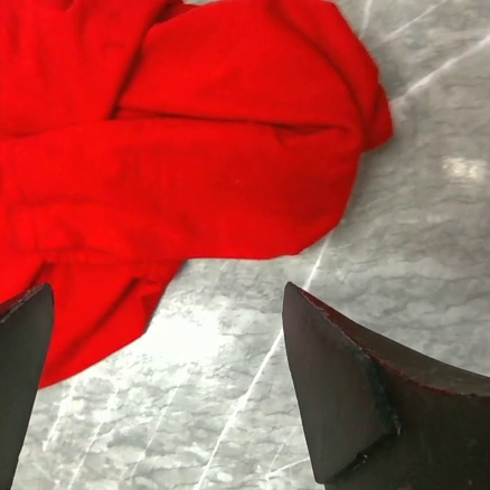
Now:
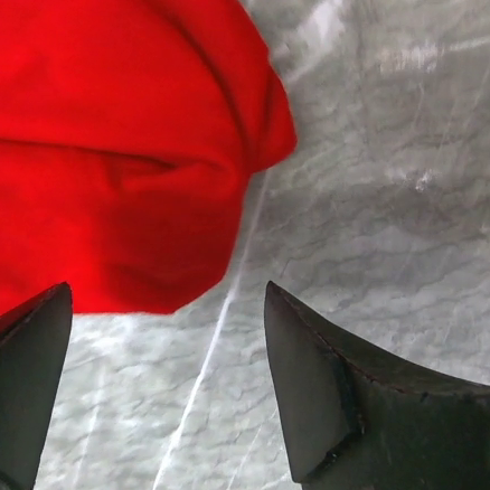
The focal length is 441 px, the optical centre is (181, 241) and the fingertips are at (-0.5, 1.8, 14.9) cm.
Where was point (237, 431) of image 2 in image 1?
[292, 404]
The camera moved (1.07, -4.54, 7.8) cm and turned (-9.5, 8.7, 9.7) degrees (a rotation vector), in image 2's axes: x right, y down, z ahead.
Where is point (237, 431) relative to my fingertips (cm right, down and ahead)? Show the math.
In image 1: (292, 404)
Lens distortion: small
Corrected for the turn = (292, 404) rotated by (9.5, -8.7, -9.7) degrees = (238, 308)
Disparity in y = 308 - 431 = -123 px
Pixels from centre = 308 - 241 = 67 px
Depth = (focal length * move down - pixels from centre * move ahead) / disparity = (441 * (-4.54) - 67 * 7.8) / (-123) = (-2002.14 - 522.6) / (-123) = -2524.74 / (-123) = 20.5 cm
Right of the camera = (x - centre x) * depth / focal length = (237 - 181) * 20.5 / 441 = 2.6 cm
Down from the camera = (y - centre y) * depth / focal length = (431 - 241) * 20.5 / 441 = 8.8 cm
From the fingertips = (right, down, depth) - fingertips = (2.6, 8.8, 20.5) - (-0.5, 1.8, 14.9) = (3.1, 7.0, 5.6) cm
Would the fingertips close on that exact spot? no
